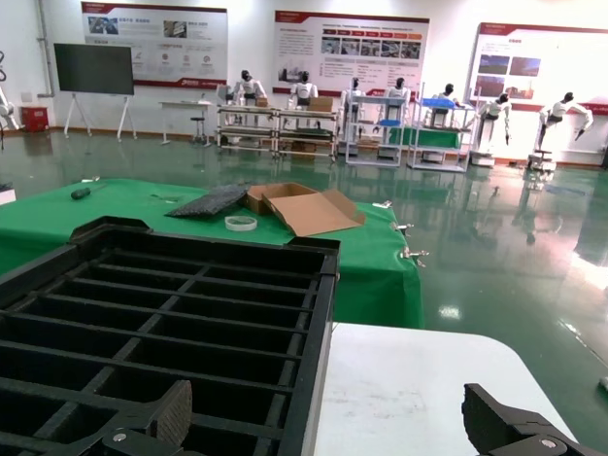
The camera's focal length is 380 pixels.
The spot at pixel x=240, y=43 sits 271 in from the camera.
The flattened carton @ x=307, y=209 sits 47 in from the camera.
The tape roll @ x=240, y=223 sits 44 in from the camera.
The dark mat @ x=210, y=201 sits 48 in from the camera.
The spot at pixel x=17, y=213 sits 42 in from the camera.
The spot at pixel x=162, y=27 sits 273 in from the camera.
